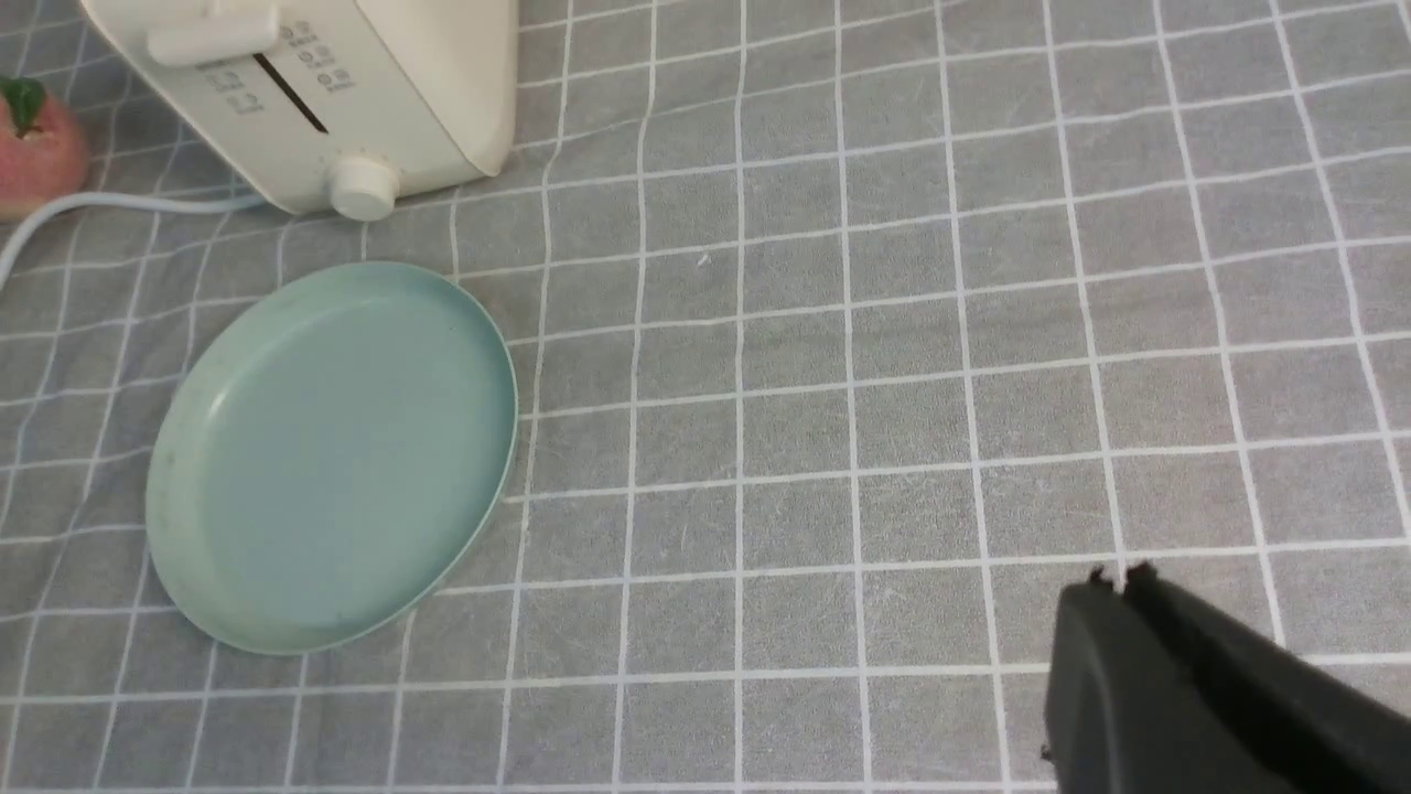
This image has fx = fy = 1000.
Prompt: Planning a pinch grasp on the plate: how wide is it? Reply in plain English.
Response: Approximately 192 millimeters.

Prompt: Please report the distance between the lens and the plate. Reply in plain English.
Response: Roughly 480 millimeters from the viewpoint.

